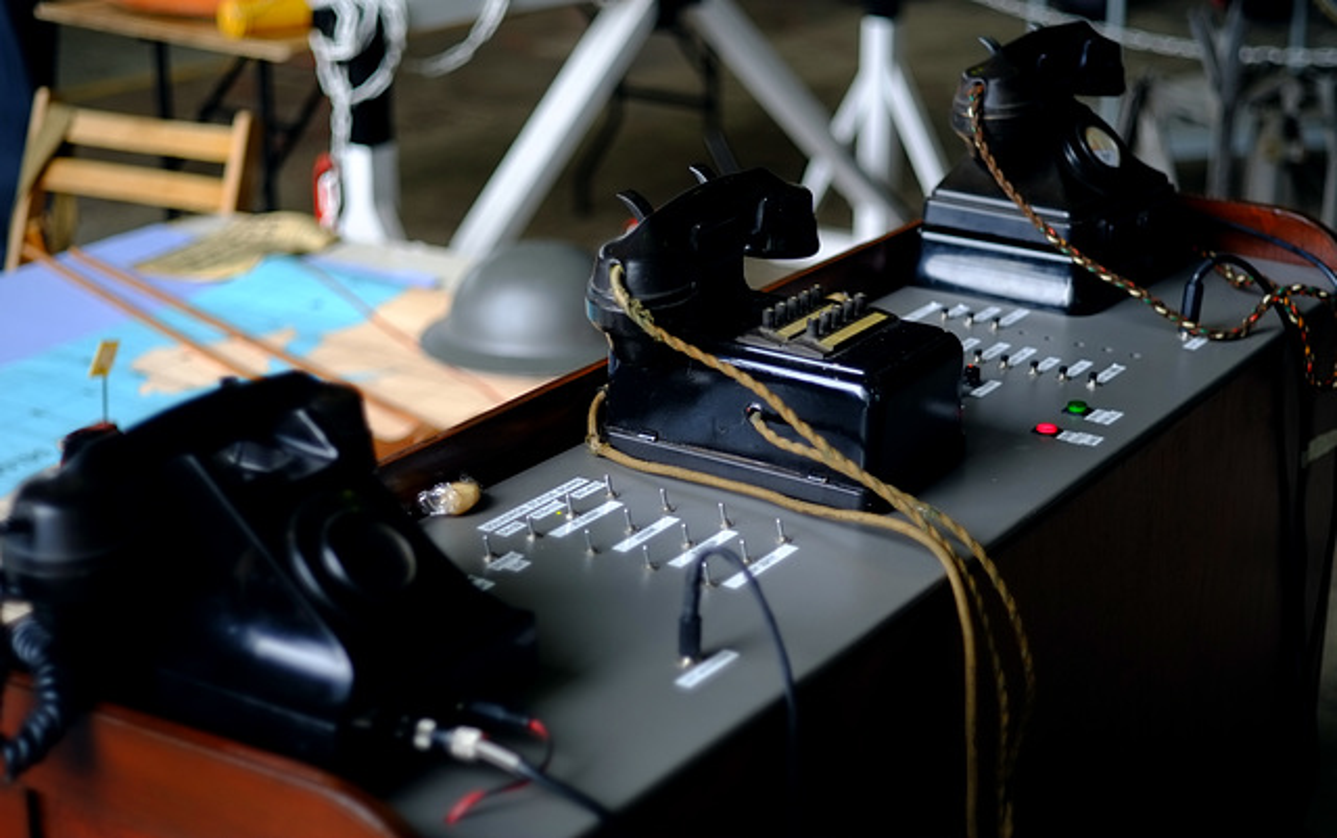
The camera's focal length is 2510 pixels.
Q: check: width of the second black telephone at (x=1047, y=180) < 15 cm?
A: nope
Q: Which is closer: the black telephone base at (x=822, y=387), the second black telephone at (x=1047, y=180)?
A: black telephone base
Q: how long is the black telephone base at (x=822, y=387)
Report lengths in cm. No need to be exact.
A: 22
